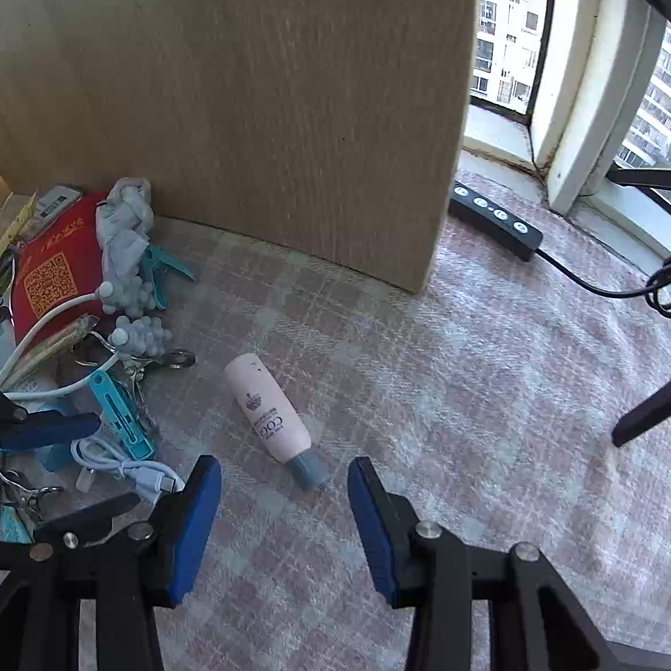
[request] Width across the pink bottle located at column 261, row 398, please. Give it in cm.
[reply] 2.0 cm
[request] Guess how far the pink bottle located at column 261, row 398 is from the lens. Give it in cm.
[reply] 15.7 cm
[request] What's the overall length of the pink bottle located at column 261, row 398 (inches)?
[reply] 2.7 in
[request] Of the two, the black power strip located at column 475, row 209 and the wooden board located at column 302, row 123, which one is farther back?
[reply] the black power strip
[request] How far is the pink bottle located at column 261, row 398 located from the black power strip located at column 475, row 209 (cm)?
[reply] 15.5 cm
